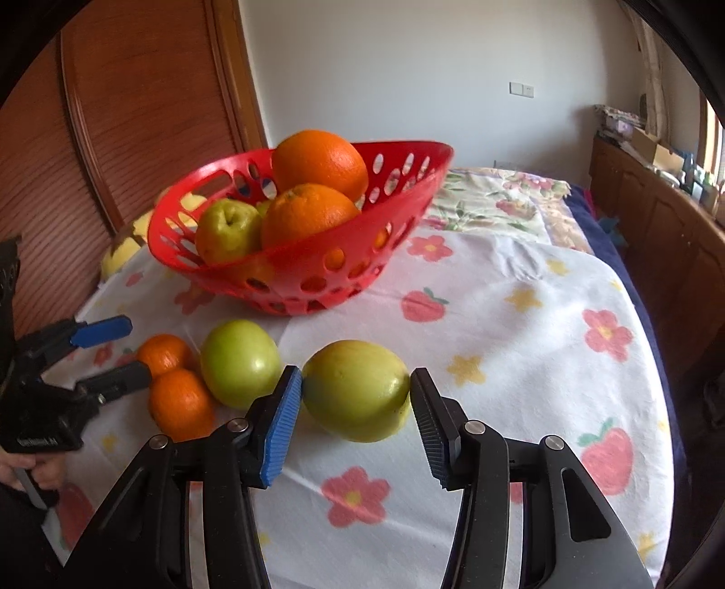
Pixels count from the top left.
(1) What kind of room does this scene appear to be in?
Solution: A bedroom
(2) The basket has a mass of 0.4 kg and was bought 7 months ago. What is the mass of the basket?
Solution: The basket has a mass of 0.4 kg.
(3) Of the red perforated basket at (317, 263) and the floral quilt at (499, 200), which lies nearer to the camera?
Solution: The red perforated basket.
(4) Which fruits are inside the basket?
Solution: Oranges and a green apple are in the basket.
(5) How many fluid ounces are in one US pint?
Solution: 16 fluid ounces
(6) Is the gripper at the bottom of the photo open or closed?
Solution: Open
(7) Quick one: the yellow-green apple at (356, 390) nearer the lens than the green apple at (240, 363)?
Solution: Yes.
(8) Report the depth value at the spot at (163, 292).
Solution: 26.7 cm.
